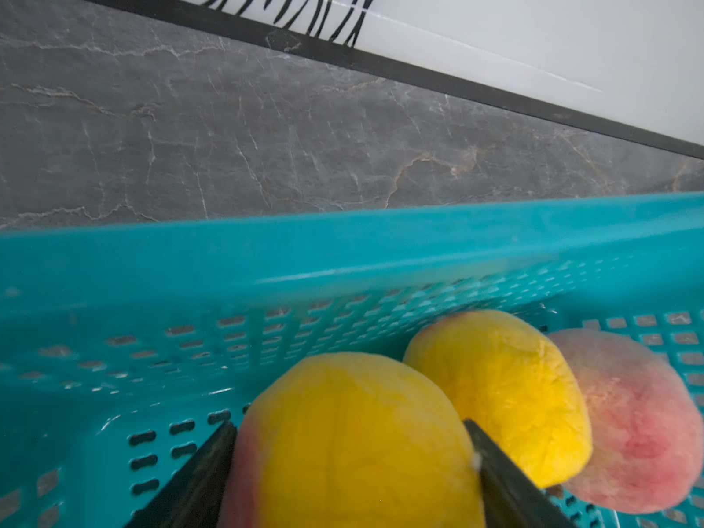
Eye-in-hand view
Q1. What's the distance from my viewpoint to the yellow peach at pixel (355, 438)?
A: 0.071 meters B: 0.138 meters
A1. A: 0.071 meters

Q2. Guess how far the point at (479, 169) is from the lens.
A: 0.228 meters B: 0.126 meters
A2. A: 0.228 meters

Q3. Checking: how far is the yellow peach at pixel (355, 438) from the point at (508, 512)?
A: 0.038 meters B: 0.025 meters C: 0.089 meters D: 0.058 meters
A3. A: 0.038 meters

Q4. Looking at this photo, would you say the point at (508, 512) is nearer to the camera than the point at (410, 32)?
A: No B: Yes
A4. B: Yes

Q5. Work out how far the point at (503, 339) is from the camera's viewpoint.
A: 0.055 meters B: 0.240 meters C: 0.027 meters D: 0.115 meters
A5. D: 0.115 meters

Q6. Straight-line distance, the point at (479, 169) to the point at (503, 339)?
A: 0.152 meters B: 0.483 meters C: 0.085 meters D: 0.271 meters
A6. A: 0.152 meters

Q7. Which is farther out, the point at (561, 405) or the point at (280, 119)?
A: the point at (561, 405) B: the point at (280, 119)
A7. B: the point at (280, 119)

